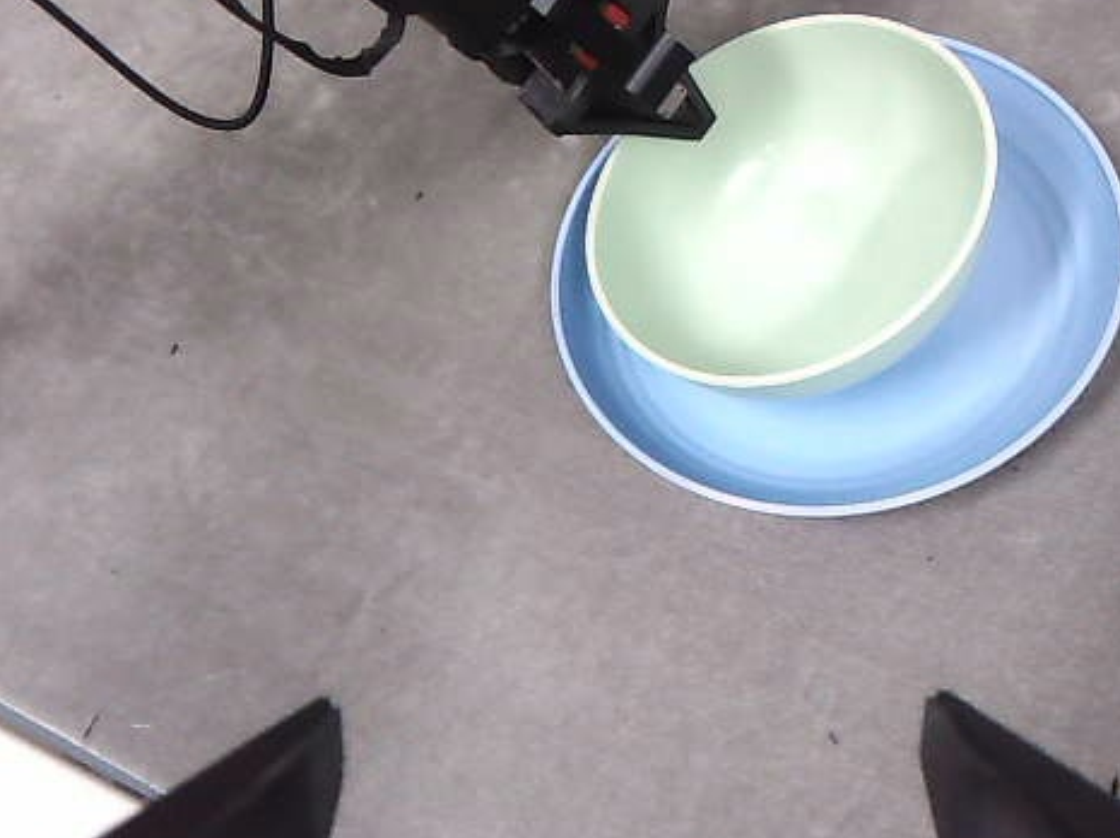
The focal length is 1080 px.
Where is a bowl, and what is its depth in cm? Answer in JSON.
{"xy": [791, 201], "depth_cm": 41.1}
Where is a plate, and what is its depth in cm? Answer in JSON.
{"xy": [1046, 357], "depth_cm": 36.8}
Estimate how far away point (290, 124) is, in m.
0.500
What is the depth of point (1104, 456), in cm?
35.9
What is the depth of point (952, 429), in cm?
36.7
